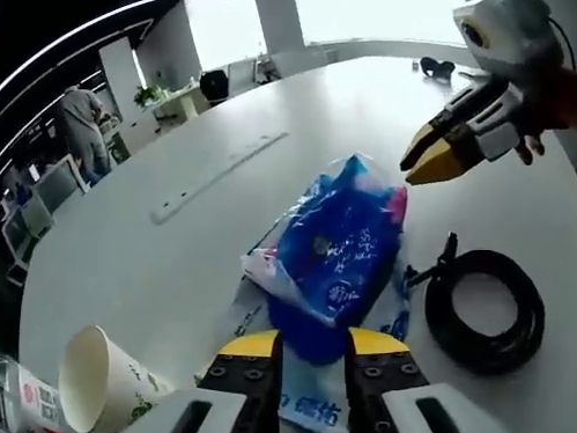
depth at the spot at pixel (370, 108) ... 506 millimeters
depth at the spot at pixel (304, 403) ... 118 millimeters
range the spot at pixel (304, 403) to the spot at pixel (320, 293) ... 76 millimeters
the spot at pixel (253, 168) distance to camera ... 382 millimeters
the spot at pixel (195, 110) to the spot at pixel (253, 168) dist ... 3650 millimeters
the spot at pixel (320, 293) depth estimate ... 161 millimeters
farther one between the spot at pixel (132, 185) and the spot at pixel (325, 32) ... The spot at pixel (325, 32)
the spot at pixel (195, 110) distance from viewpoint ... 3366 millimeters
